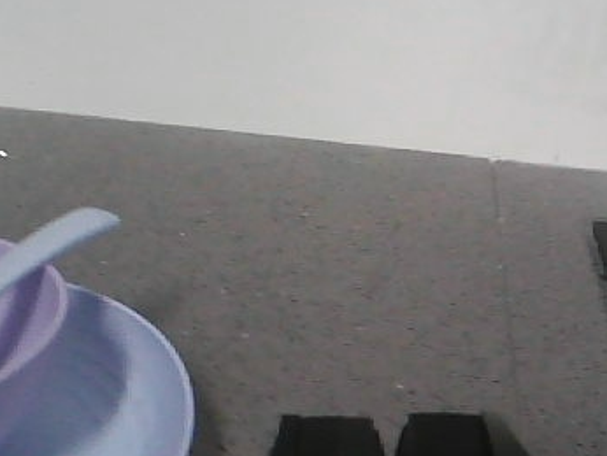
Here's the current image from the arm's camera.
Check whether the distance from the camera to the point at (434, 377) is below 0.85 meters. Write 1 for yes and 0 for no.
1

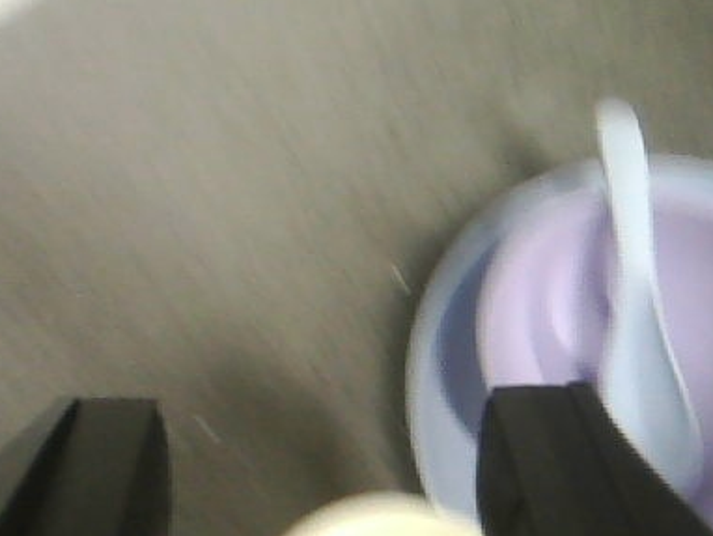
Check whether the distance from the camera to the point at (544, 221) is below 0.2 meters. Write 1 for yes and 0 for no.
0

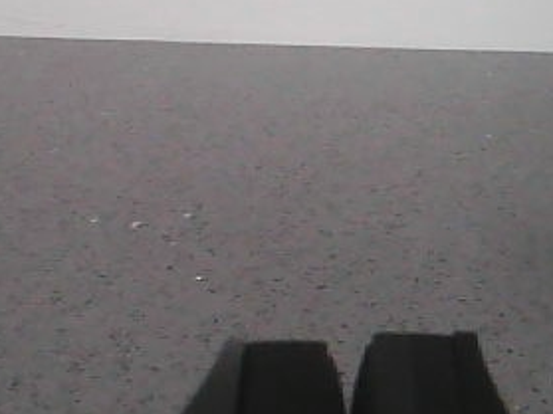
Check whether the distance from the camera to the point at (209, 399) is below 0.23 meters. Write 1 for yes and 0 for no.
1

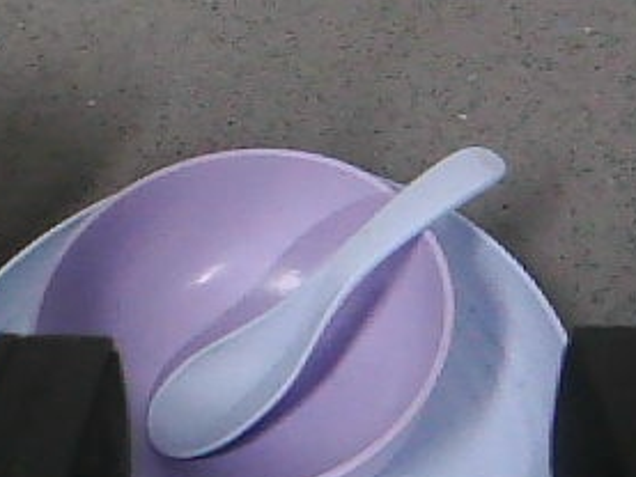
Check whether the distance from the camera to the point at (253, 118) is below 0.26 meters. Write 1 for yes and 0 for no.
0

